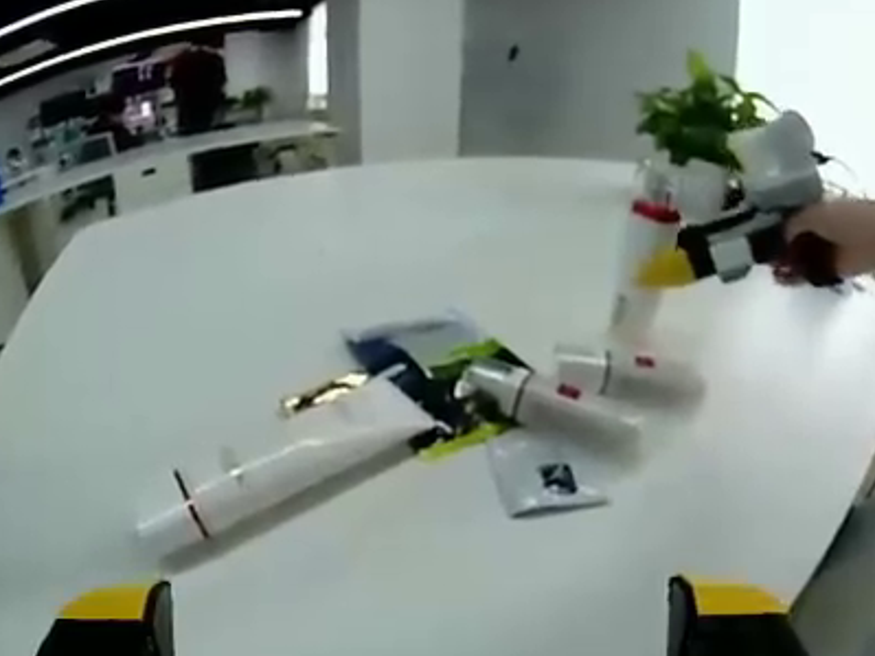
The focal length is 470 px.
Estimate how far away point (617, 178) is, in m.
1.08
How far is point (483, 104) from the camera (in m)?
3.02
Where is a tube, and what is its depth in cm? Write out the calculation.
Location: (321, 444)
Endpoints: (267, 439), (293, 497)
Size in the image = sqrt((293 - 267)**2 + (497 - 439)**2) = 64 px
Real size ~ 3.6 cm
Distance from the camera = focal length * real size / size in the image = 470 * 3.6 / 64 = 26.4 cm
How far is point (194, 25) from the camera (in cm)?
365.3
